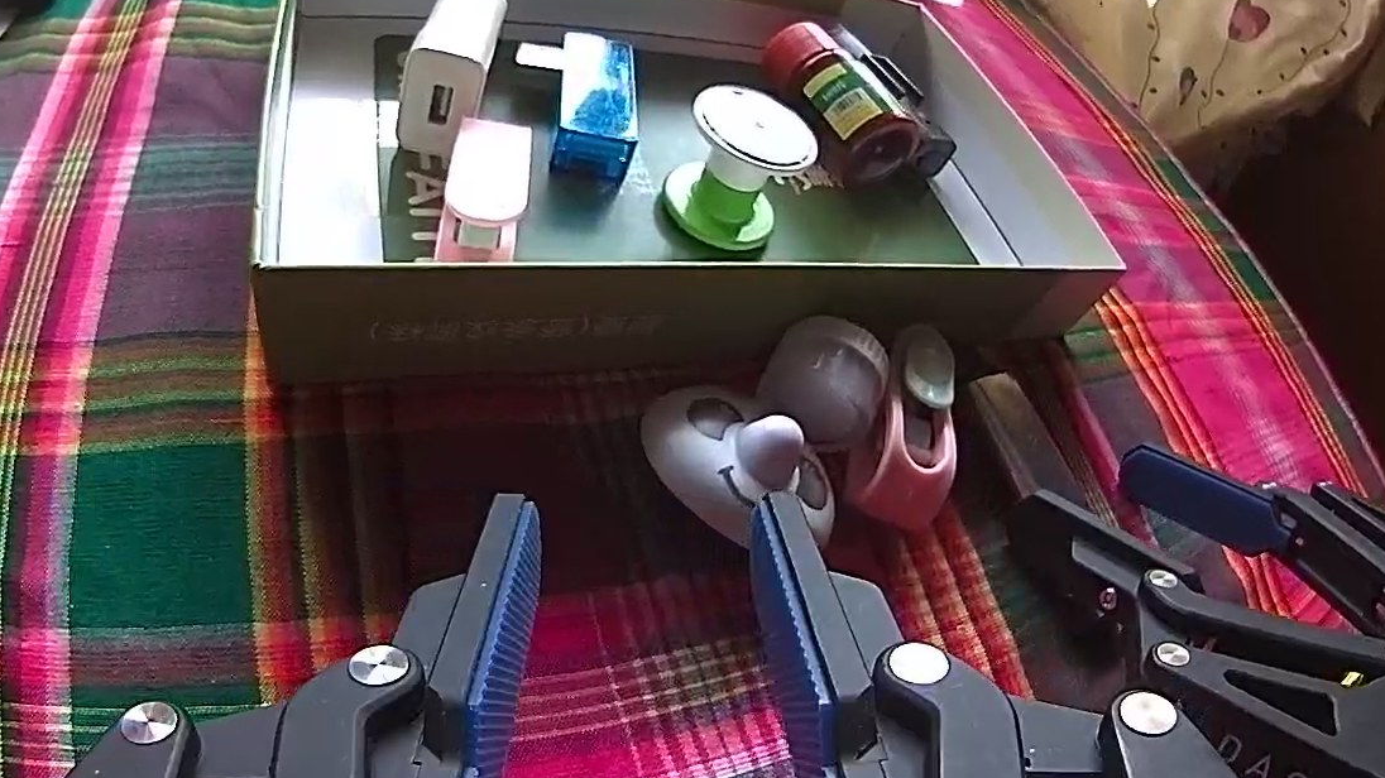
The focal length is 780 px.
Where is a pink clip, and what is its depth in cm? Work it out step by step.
Location: (489, 161)
Edges: (444, 187), (527, 200)
Span in pixels = sqrt((527 - 444)^2 + (200 - 187)^2) = 84 px
True span ≈ 1.8 cm
Depth = focal length * true span / span in pixels = 780 * 1.8 / 84 = 16.7 cm
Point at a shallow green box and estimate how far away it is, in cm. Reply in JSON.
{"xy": [517, 315], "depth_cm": 14.9}
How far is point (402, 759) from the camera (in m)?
0.068
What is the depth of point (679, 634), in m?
0.142
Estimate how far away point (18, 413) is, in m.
0.125
